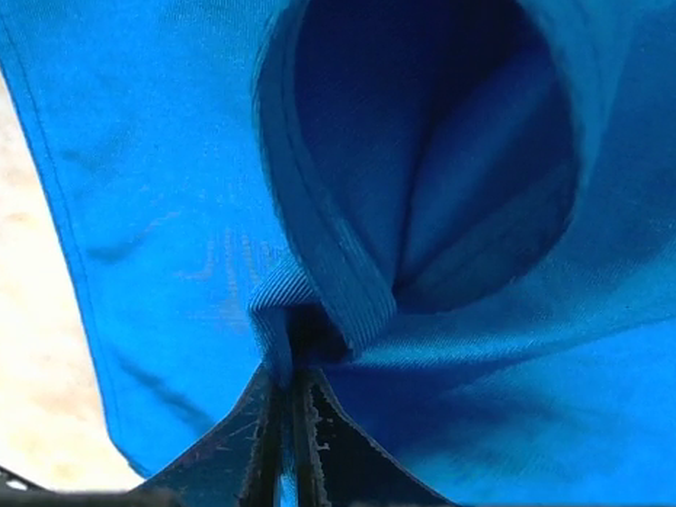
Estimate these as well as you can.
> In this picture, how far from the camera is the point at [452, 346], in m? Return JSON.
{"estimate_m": 0.179}
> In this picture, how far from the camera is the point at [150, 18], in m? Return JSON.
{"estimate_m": 0.149}
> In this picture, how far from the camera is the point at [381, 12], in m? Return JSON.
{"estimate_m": 0.136}
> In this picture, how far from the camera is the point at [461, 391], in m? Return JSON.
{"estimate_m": 0.194}
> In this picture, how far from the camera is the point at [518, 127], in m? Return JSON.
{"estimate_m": 0.144}
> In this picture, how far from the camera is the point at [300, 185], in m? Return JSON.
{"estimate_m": 0.158}
